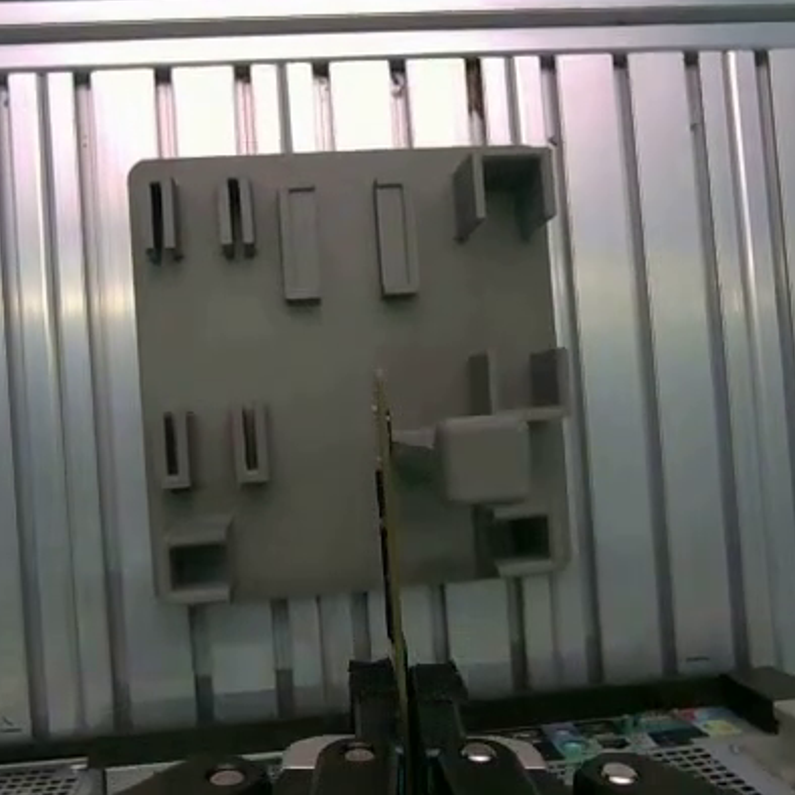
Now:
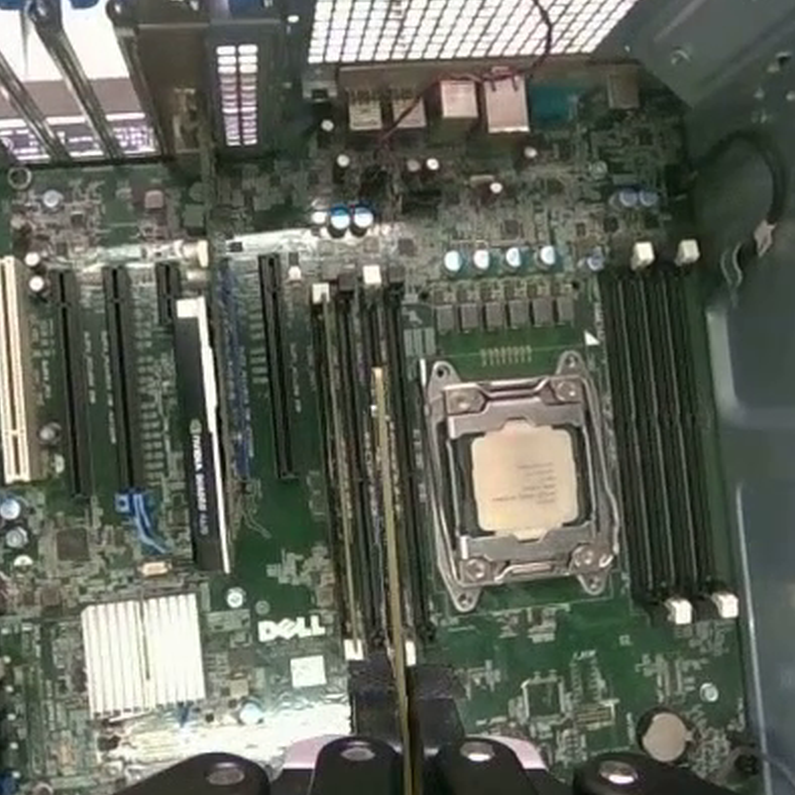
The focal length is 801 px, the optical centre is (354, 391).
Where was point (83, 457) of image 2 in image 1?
out of view
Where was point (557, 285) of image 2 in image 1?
out of view
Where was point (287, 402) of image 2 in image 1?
out of view
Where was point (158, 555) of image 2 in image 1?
out of view
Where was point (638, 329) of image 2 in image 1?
out of view
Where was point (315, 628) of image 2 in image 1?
out of view
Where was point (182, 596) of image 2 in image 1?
out of view
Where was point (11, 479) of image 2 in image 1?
out of view
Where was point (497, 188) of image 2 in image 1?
out of view
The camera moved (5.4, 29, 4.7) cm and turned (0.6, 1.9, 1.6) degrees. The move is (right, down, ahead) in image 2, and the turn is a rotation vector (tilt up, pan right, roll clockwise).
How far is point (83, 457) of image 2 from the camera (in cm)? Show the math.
Same point in image 1: out of view, so can't triangulate
Depth: about 31.1 cm
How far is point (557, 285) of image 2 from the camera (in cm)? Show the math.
Same point in image 1: out of view, so can't triangulate
Depth: about 34.0 cm
